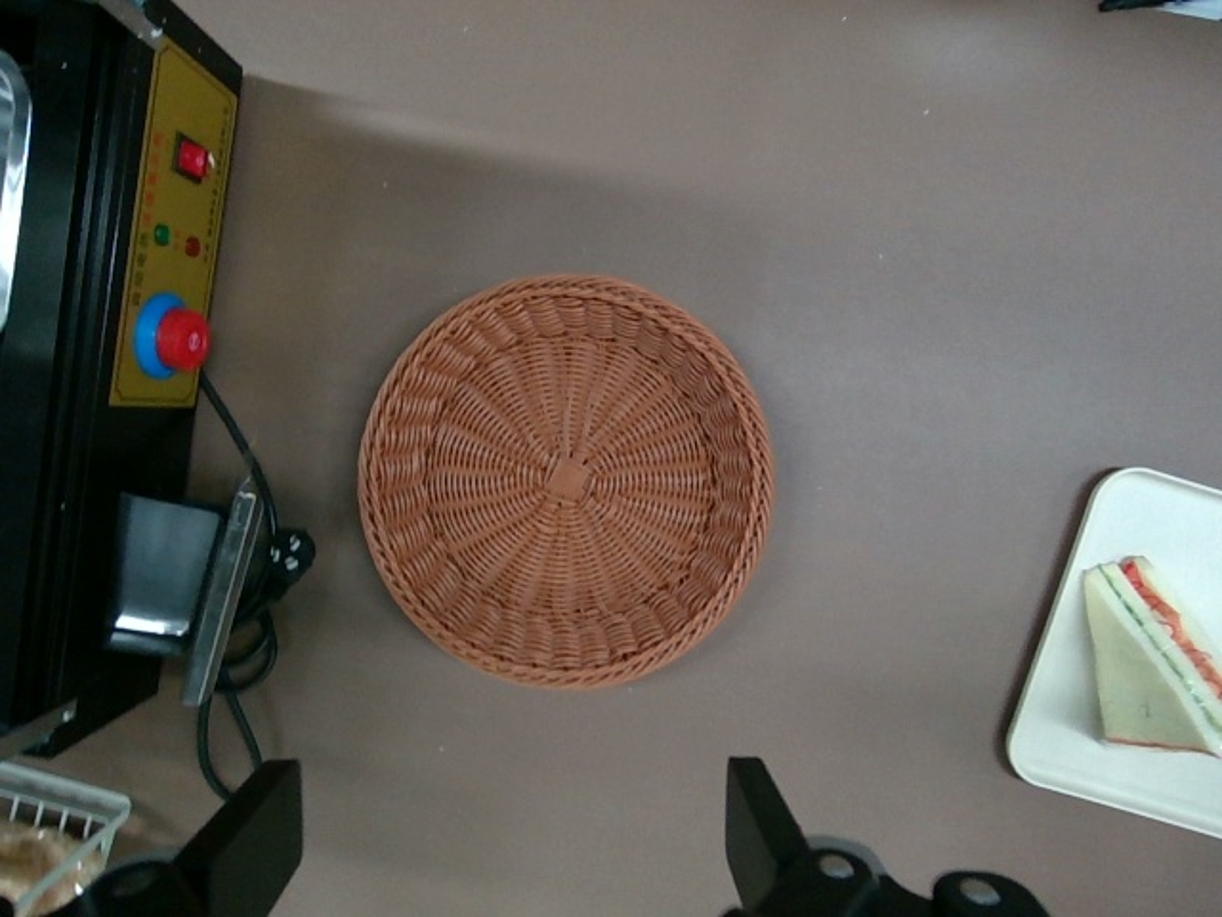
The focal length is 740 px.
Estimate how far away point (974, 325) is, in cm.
56.7
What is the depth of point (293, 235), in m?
0.557
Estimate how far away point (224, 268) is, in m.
0.558
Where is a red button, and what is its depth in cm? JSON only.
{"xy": [163, 342], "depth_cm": 47.0}
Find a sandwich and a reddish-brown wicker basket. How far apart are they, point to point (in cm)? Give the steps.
Sandwich: pixel (1156, 660), depth ≈ 52.9 cm
Reddish-brown wicker basket: pixel (568, 480), depth ≈ 55.7 cm
Gap across the image ≈ 44.3 cm
Depth gap = 55.7 − 52.9 = 2.8 cm
Straight-line distance = √(gap across the image² + depth gap²) = √(44.3² + 2.8²) = 44.4 cm
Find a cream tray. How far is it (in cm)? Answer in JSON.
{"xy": [1068, 734], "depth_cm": 58.9}
